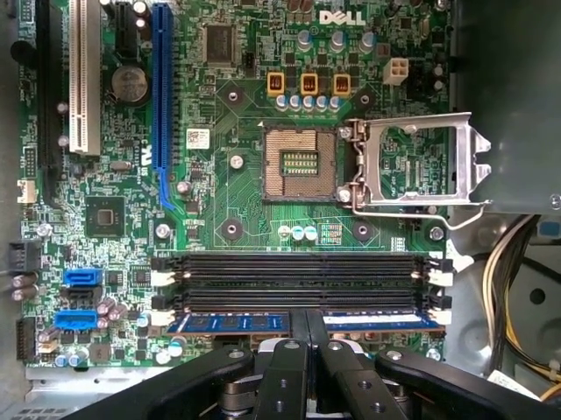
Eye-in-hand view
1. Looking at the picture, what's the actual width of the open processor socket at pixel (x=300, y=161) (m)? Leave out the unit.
0.04
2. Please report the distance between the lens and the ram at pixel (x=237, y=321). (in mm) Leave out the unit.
181
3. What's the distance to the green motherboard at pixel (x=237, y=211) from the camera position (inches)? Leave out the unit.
8
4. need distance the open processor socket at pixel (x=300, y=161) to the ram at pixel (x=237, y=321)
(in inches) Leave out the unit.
4
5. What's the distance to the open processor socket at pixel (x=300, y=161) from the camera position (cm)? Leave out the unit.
20
